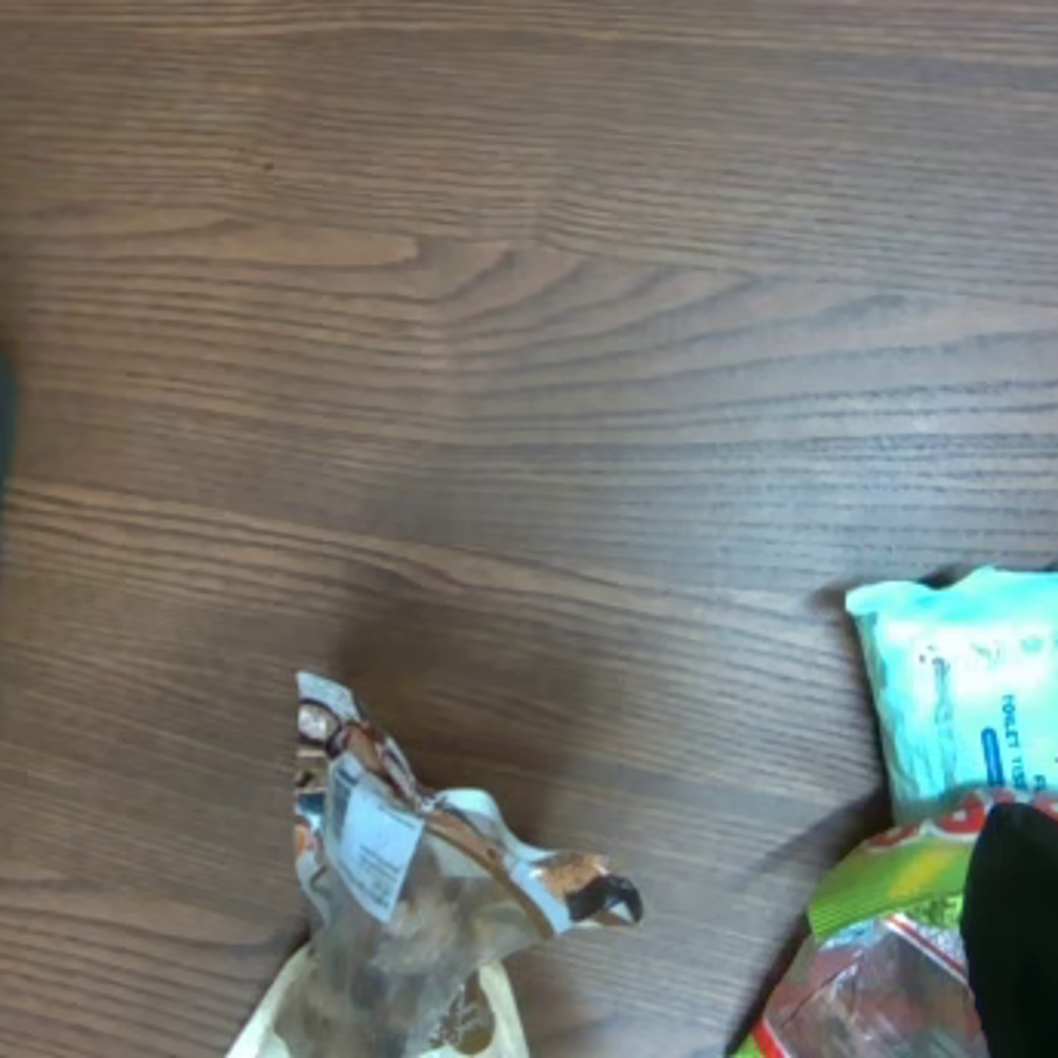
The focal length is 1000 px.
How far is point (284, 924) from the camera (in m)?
0.398
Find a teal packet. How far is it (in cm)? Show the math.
Pixel: (985, 647)
Endpoints: (977, 571), (1000, 785)
Span in the image = √((1000 − 977)² + (785 − 571)²) = 215 px
Real span ≈ 7.1 cm
Distance = focal length × real span ÷ span in the image = 1000 × 7.1 ÷ 215 = 33.0 cm
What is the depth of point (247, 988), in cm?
40.0
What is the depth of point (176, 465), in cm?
41.6
